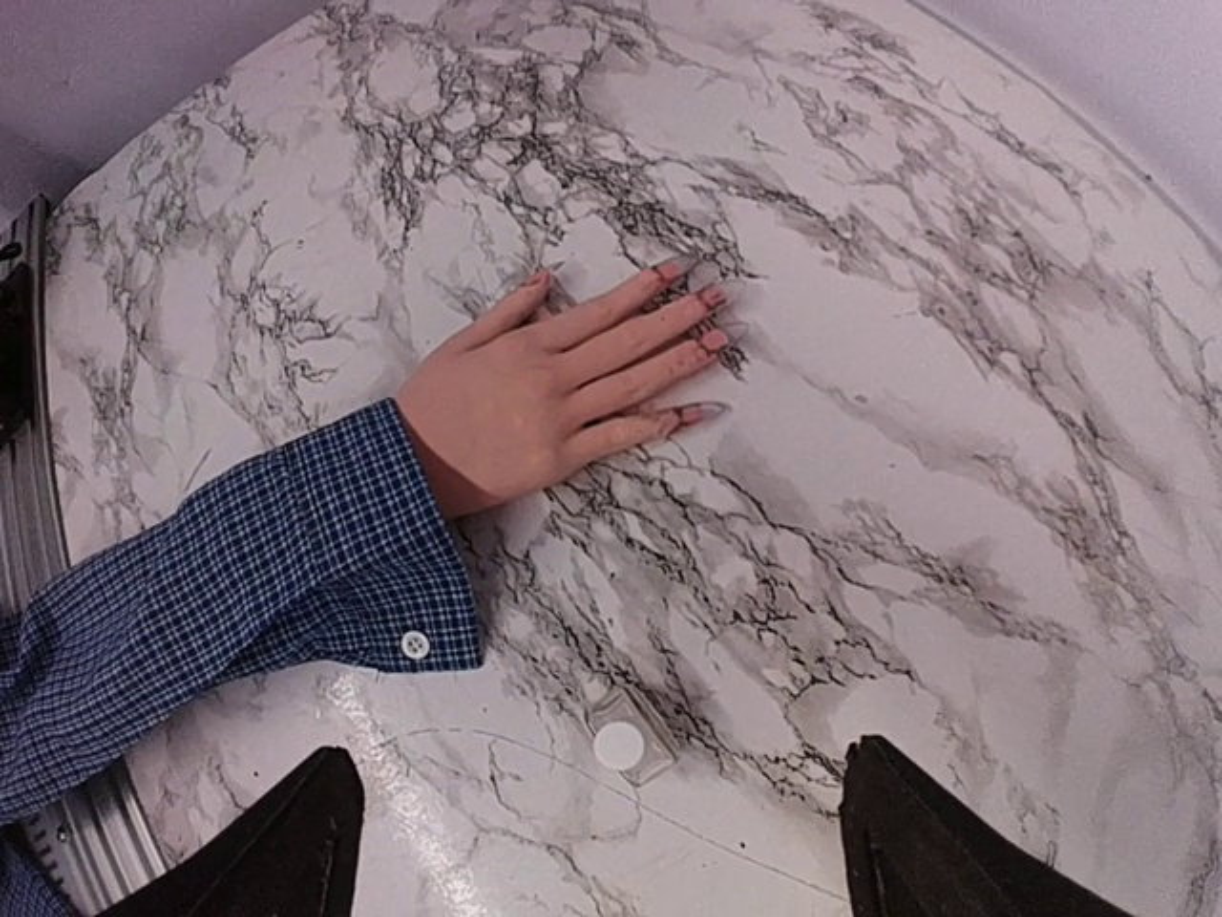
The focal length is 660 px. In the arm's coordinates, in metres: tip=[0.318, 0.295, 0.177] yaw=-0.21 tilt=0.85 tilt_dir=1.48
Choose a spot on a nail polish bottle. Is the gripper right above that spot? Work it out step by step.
Nail polish bottle: pixel (634, 744)
Going straight down, the gripper lands at: (654, 740)
Error right in the picture ≈ -0.008 m
Error up in the picture ≈ -0.002 m
Picture right, in the arm's axes = (cos(yaw), sin(yaw)) = (cos(-0.21), sin(-0.21)) = (0.978, -0.208)
Picture up, in the arm's axes = (-sin(yaw), cos(yaw)) = (0.208, 0.978)
Move = error right × picture right + error up × picture up = -0.008 × (0.978, -0.208) + (-0.002) × (0.208, 0.978) = (-0.008, 0.000) m
Target = tip + move = (0.318, 0.295) + (-0.008, 0.000) = (0.310, 0.295) m
Distance to move = √((-0.008)² + 0.000²) = 0.008 m
Lined up (within 0.02 m)? 0.008 < 0.02, so yes
